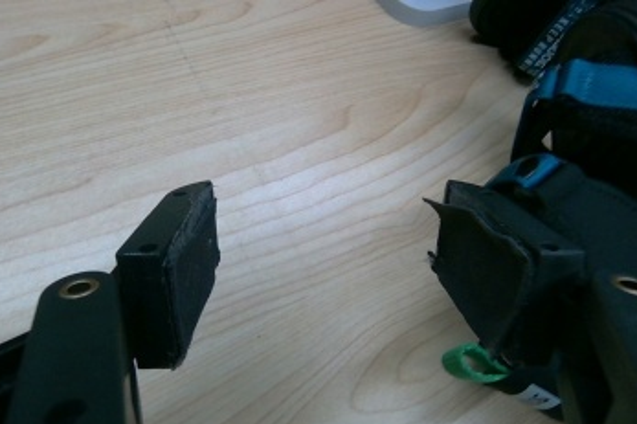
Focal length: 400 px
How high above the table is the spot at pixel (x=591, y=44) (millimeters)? 69 millimetres
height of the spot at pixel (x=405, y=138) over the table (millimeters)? 0 millimetres
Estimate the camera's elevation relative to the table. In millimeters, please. 156 millimetres
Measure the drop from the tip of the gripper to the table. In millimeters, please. 66 millimetres
